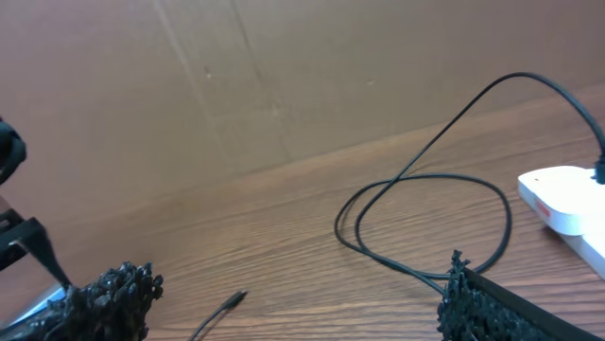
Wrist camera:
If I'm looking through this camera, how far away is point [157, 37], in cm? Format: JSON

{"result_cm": 58.6}

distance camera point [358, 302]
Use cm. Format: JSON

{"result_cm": 30.0}

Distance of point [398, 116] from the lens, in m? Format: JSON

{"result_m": 0.585}

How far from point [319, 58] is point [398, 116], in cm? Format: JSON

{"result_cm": 18.5}

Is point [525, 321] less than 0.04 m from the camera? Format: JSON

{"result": false}

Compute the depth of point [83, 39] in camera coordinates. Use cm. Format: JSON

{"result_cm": 60.7}

